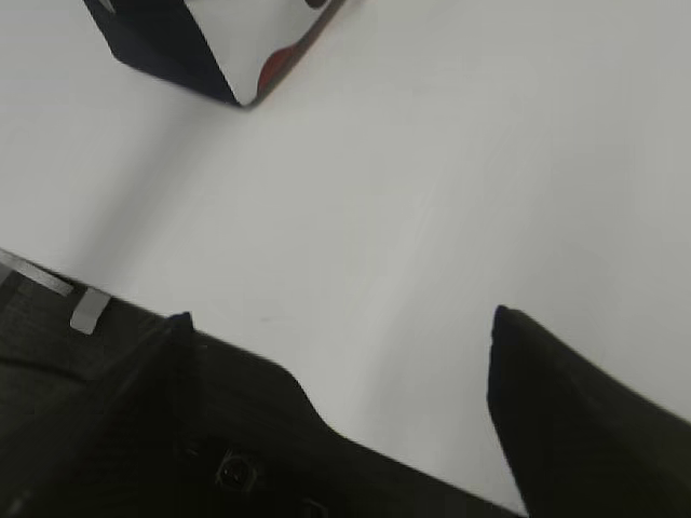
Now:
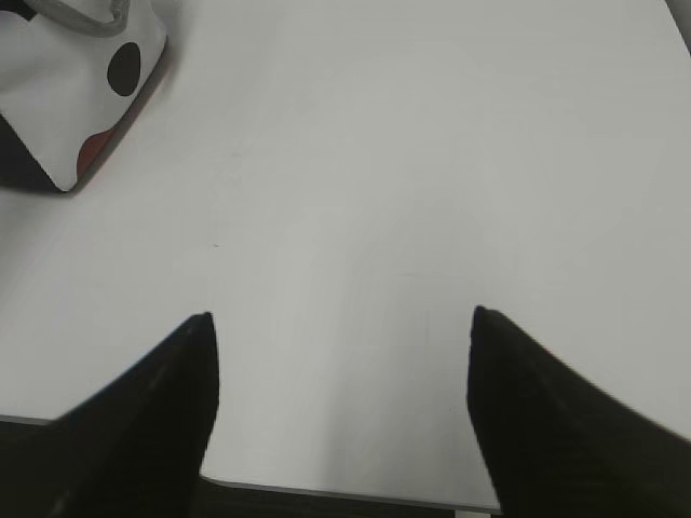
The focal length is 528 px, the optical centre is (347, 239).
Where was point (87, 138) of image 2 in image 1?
[274, 52]
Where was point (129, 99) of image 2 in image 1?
[317, 13]
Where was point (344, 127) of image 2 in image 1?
[552, 79]
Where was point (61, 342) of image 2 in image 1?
[220, 261]
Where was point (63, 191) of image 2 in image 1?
[241, 105]
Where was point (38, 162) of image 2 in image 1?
[224, 73]
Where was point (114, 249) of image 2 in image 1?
[280, 177]
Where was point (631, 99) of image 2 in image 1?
out of view
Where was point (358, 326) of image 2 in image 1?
hidden
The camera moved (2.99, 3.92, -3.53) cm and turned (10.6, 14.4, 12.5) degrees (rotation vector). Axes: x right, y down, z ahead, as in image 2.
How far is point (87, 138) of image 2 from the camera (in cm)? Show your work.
Same point in image 1: (274, 52)
Lens distortion: small
Corrected for the turn = (274, 52) rotated by (-10.6, -14.4, -12.5) degrees = (108, 181)
Shift in y = 181 - 138 = 43 px
Pixels from centre = 181 - 239 = -58 px
Depth = (focal length * move down - pixels from centre * move ahead) / shift = (528 * 3.92 - (-58) * (-3.53)) / 43 = (2069.76 - 204.74) / 43 = 1865.02 / 43 = 43.4 cm
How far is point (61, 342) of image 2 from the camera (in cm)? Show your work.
Same point in image 1: (220, 261)
Lens distortion: small
Corrected for the turn = (220, 261) rotated by (-10.6, -14.4, -12.5) degrees = (82, 415)
Shift in y = 415 - 342 = 73 px
Pixels from centre = 415 - 239 = 176 px
Depth = (focal length * move down - pixels from centre * move ahead) / shift = (528 * 3.92 - 176 * (-3.53)) / 73 = (2069.76 - (-621.28)) / 73 = 2691.04 / 73 = 36.9 cm
